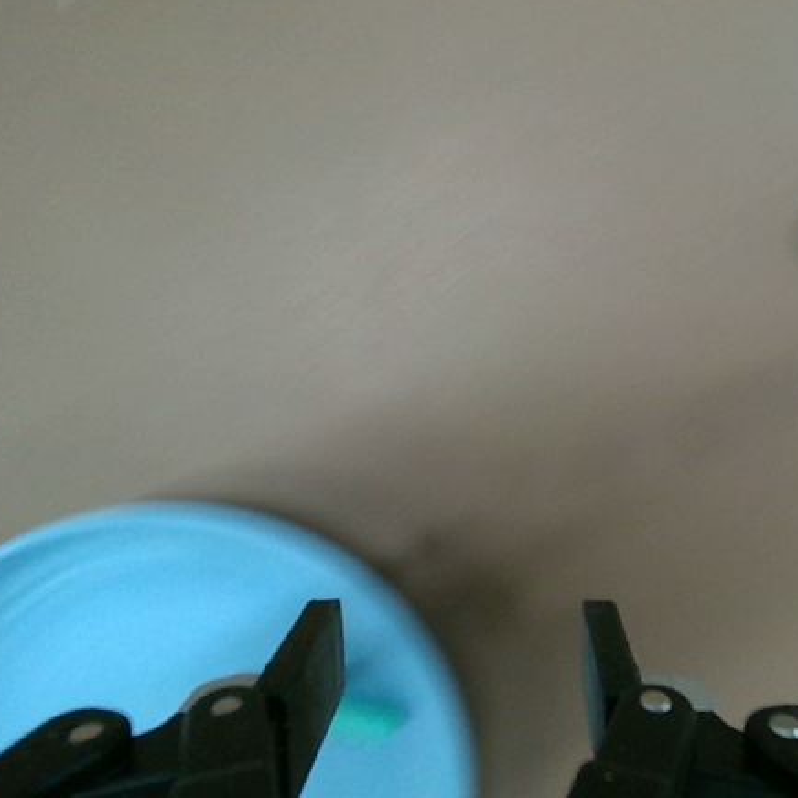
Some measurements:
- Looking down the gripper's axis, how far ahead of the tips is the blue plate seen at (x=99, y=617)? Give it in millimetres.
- 67 mm
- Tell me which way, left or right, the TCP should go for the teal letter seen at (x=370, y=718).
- left
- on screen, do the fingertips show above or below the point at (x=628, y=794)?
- above
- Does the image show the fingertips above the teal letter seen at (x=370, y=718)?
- yes
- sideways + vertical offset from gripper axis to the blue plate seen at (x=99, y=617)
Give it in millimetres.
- 124 mm left, 27 mm down
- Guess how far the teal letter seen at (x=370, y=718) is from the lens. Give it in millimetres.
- 231 mm
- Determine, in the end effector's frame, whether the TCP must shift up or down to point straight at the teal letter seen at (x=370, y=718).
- down
